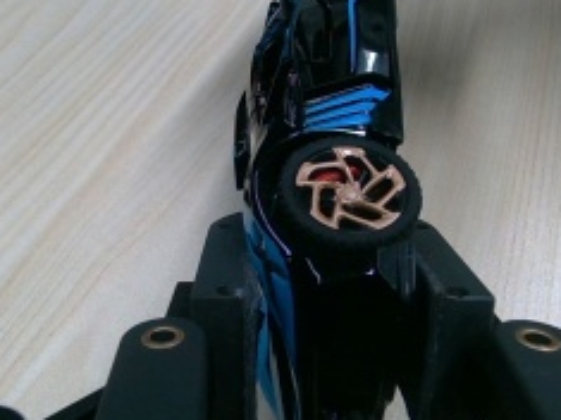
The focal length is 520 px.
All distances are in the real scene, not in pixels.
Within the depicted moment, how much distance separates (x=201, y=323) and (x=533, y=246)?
114mm

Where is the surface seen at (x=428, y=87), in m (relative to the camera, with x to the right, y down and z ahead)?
(0.055, -0.046, 0.194)

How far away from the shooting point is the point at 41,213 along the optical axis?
163mm

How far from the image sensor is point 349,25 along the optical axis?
0.295ft

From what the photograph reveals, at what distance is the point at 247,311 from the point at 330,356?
14 mm

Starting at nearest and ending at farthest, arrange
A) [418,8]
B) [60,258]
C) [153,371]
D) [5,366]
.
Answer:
[153,371], [5,366], [60,258], [418,8]

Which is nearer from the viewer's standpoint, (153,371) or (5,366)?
(153,371)

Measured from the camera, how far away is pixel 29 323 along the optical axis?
139mm

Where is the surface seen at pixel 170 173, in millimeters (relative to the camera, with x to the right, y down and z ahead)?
(-36, -12, 172)

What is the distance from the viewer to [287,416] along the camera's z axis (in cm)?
7.9

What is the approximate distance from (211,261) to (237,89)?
0.127m

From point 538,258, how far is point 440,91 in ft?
0.244

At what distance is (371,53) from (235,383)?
5.6 centimetres

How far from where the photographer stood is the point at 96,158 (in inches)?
6.97

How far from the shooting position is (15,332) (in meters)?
0.138

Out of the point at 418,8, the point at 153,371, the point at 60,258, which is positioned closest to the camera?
the point at 153,371

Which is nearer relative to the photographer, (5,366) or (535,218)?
(5,366)

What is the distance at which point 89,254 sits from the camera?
153 millimetres

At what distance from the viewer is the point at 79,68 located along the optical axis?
209 millimetres

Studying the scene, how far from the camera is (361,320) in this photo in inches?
2.88

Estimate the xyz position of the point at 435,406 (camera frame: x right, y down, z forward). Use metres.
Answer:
(0.023, 0.029, 0.075)

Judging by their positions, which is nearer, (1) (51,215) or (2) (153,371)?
(2) (153,371)
